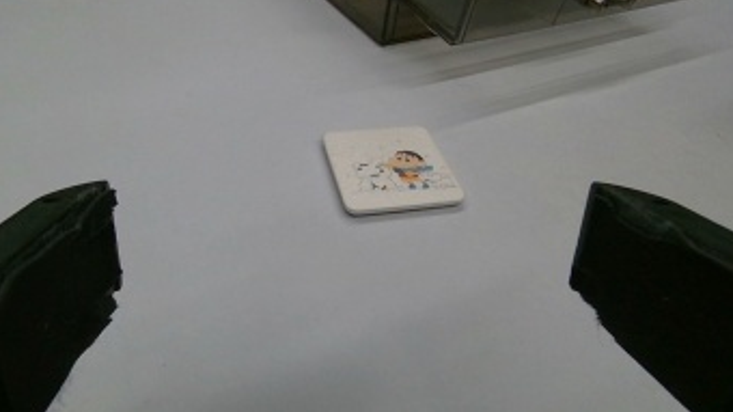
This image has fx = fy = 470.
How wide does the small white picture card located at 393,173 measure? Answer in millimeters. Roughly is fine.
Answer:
56 mm.
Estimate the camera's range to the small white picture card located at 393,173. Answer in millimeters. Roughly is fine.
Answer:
224 mm.
